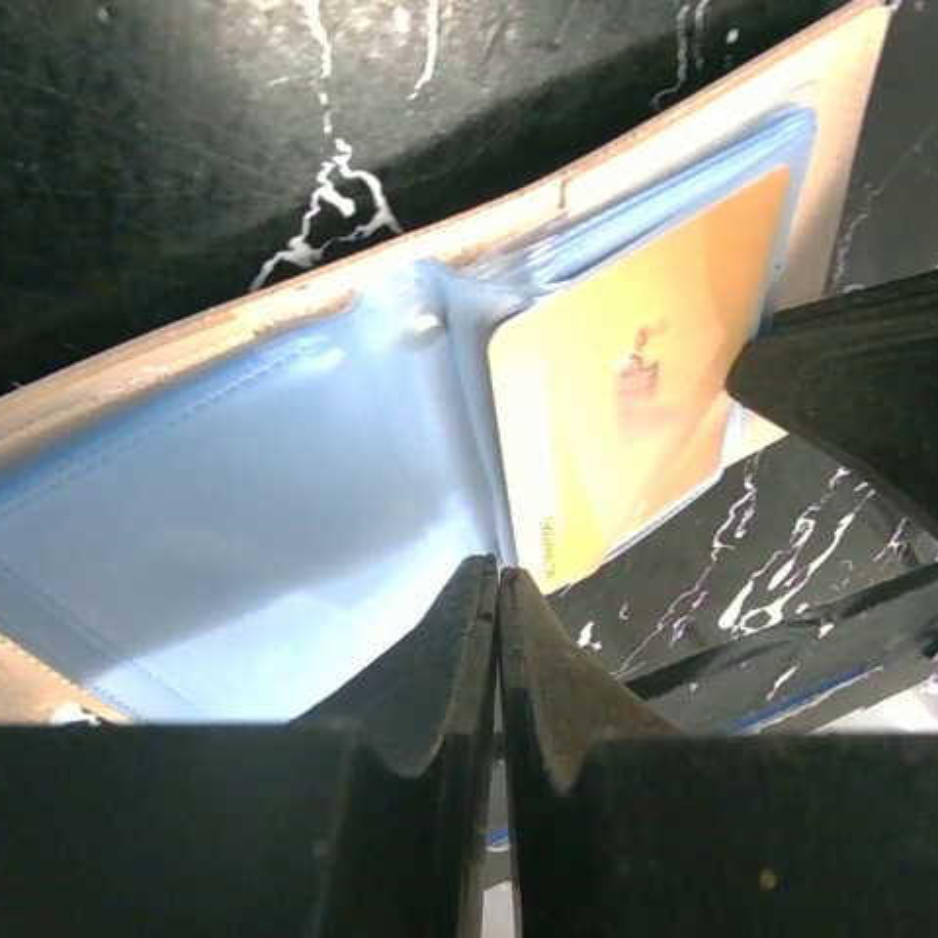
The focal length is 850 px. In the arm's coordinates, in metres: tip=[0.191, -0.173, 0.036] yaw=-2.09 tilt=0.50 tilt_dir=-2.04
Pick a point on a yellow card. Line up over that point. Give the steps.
Yellow card: pixel (612, 356)
Spot straight below the gripper: (472, 542)
Error right in the image ≈ 0.027 m
Error up in the image ≈ 0.034 m
Image right, in the arm's axes = (cos(yaw), sin(yaw)) = (cos(-2.09), sin(-2.09)) = (-0.496, -0.868)
Image up, in the arm's axes = (-sin(yaw), cos(yaw)) = (0.868, -0.496)
Move = error right × image right + error up × image up = 0.027 × (-0.496, -0.868) + 0.034 × (0.868, -0.496) = (0.016, -0.040) m
New position = tip + move = (0.191, -0.173) + (0.016, -0.040) = (0.207, -0.213) m
Length of the move = √(0.016² + (-0.040)²) = 0.043 m
Lined up before moving (within 0.02 m)? 0.043 ≥ 0.02, so no
